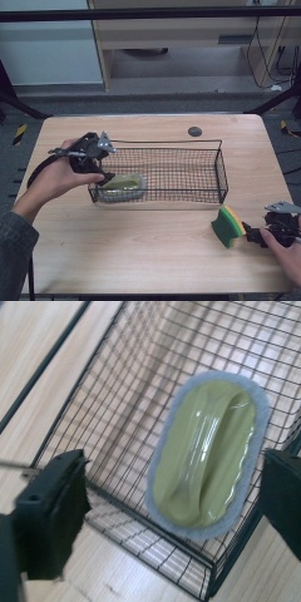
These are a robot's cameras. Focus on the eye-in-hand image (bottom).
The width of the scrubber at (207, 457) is 76 millimetres.
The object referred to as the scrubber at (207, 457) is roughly 131 millimetres long.
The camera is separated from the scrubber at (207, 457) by 194 millimetres.
